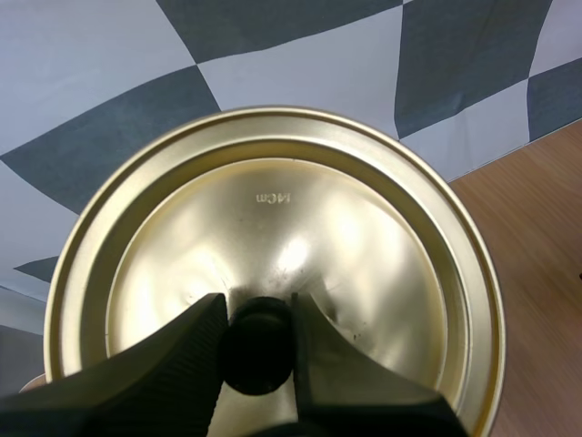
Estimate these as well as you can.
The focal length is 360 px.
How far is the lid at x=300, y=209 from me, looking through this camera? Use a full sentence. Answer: The distance from the camera to the lid at x=300, y=209 comes out to 0.144 m.
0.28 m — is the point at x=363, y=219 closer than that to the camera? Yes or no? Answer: yes
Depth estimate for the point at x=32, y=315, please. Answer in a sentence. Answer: Relative to the camera, the point at x=32, y=315 sits at a depth of 0.456 m.
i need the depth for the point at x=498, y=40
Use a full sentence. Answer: The distance from the camera to the point at x=498, y=40 comes out to 0.320 m.
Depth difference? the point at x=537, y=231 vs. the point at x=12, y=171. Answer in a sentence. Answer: The depth offset of the point at x=537, y=231 relative to the point at x=12, y=171 is 0.104 m.
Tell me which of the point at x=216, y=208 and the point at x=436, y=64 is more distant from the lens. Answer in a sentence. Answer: Between the point at x=216, y=208 and the point at x=436, y=64, the one lying at greater depth is the point at x=436, y=64.
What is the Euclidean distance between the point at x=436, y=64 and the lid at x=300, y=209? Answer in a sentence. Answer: The segment joining the point at x=436, y=64 and the lid at x=300, y=209 has a length of 0.251 m.
